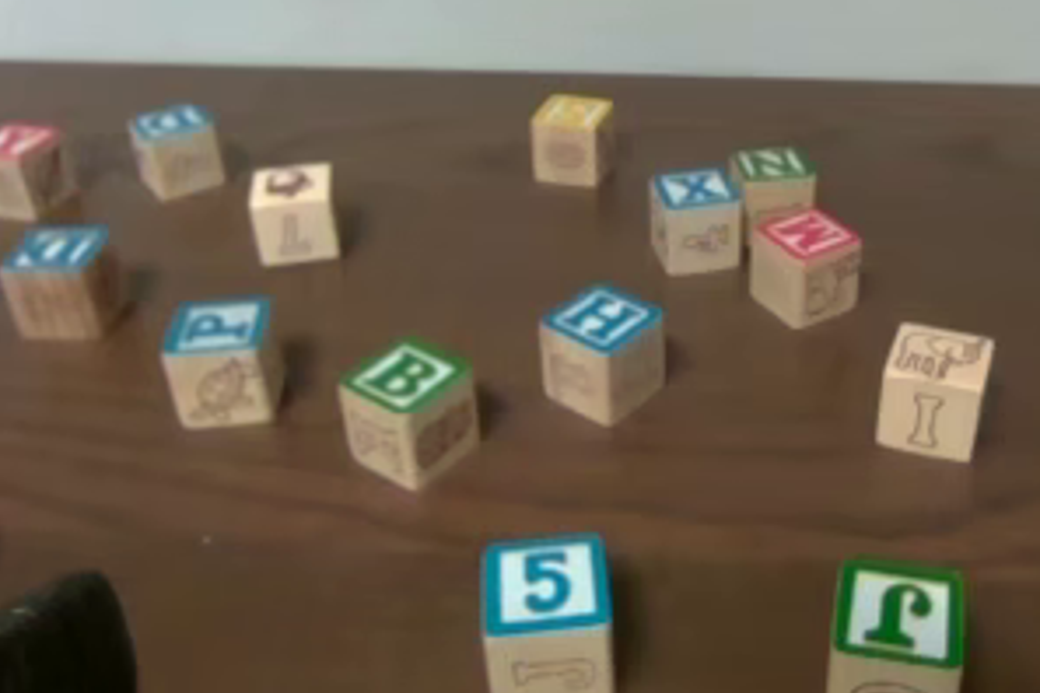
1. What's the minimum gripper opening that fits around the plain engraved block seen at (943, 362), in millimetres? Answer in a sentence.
The true width of the plain engraved block seen at (943, 362) is 30 millimetres.
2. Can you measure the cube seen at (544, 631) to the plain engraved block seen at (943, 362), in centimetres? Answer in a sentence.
The distance from the cube seen at (544, 631) to the plain engraved block seen at (943, 362) is 15.2 centimetres.
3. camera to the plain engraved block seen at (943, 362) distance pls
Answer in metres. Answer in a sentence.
The plain engraved block seen at (943, 362) is at a depth of 0.350 metres.
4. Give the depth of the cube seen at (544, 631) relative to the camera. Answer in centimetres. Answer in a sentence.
From the viewpoint of this photo, the cube seen at (544, 631) is 26.3 centimetres away.
